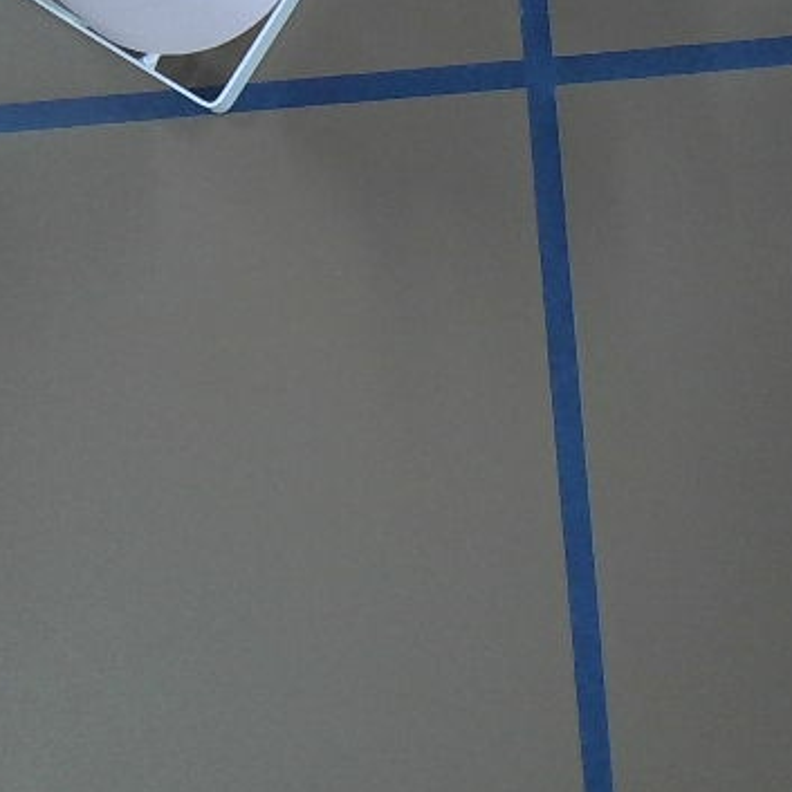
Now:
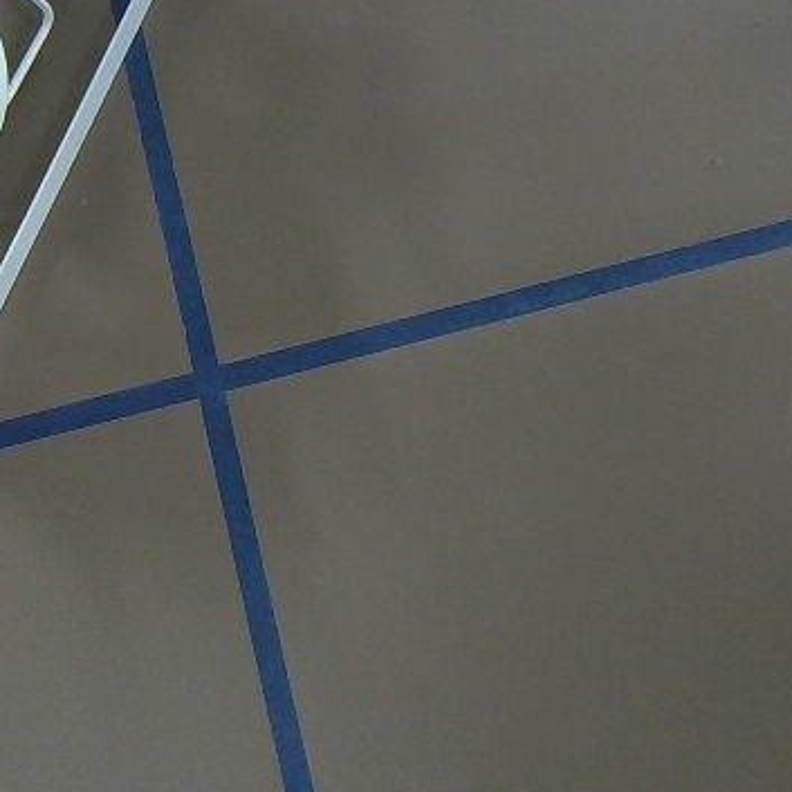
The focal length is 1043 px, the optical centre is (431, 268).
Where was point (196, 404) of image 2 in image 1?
[522, 93]
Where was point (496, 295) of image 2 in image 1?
out of view
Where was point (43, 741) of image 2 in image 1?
[320, 407]
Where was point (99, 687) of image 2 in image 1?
[384, 364]
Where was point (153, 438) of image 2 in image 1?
[472, 122]
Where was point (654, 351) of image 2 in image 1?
out of view
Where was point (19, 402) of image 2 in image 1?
[335, 60]
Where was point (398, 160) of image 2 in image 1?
out of view
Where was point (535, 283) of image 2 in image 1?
out of view
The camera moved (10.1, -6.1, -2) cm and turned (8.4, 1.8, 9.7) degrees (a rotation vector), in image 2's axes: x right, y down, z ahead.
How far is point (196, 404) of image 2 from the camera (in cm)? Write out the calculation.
Match in image 1: (522, 93)
Lens distortion: small
Corrected for the turn = (522, 93) rotated by (-8.4, -1.8, -9.7) degrees = (471, 237)
Shift in x = 471 − 196 = 275 px
Pixels from centre = 471 − 431 = 40 px
Depth = (focal length × move right − pixels from centre × move ahead) / shift = (1043 × 10.1 − 40 × (-2)) / 275 = (10534.3 − (-80)) / 275 = 10614.3 / 275 = 38.6 cm
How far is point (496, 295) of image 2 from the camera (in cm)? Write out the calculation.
Match in image 1: out of view, so can't triangulate
Depth by eye ≈ 39.2 cm
